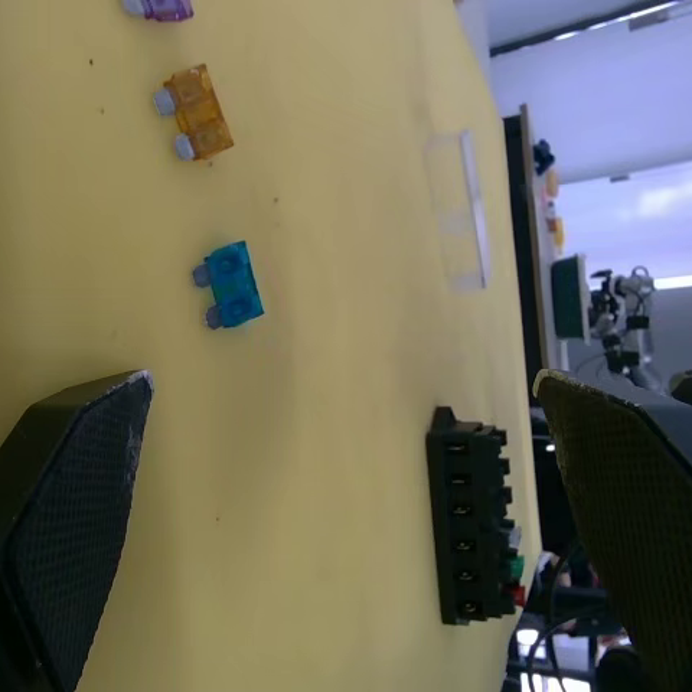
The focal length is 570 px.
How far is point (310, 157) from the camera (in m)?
0.180
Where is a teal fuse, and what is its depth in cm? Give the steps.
Location: (234, 284)
Edge pixels: (217, 250), (238, 325)
Apparent size = √((238 - 217)² + (325 - 250)²) = 78 px
Actual size ≈ 1.7 cm
Depth = focal length × actual size / apparent size = 570 × 1.7 / 78 = 12.4 cm
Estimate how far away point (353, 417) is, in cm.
18.7
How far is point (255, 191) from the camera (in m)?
0.146
